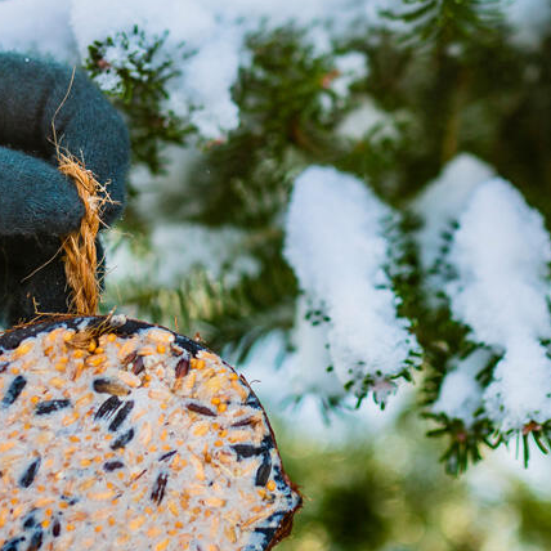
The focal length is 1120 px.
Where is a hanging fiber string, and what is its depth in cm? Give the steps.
Position in the image: (83, 238)
Edge pixels: (75, 157), (84, 314)
Span in the image = √((84 - 75)² + (314 - 157)²) = 157 px
True span ≈ 5.1 cm
Depth = focal length · true span / span in the image = 1120 · 5.1 / 157 = 36.4 cm
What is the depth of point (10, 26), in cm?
42.9
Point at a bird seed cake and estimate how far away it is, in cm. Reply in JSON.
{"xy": [99, 471], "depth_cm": 35.0}
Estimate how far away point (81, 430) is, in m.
0.35
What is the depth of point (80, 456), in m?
0.35
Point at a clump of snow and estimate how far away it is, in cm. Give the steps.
Position in the image: (494, 298)
Edge pixels: (465, 156), (520, 426)
Span in the image = √((520 - 465)² + (426 - 156)²) = 276 px
True span ≈ 9.9 cm
Depth = focal length · true span / span in the image = 1120 · 9.9 / 276 = 40.2 cm
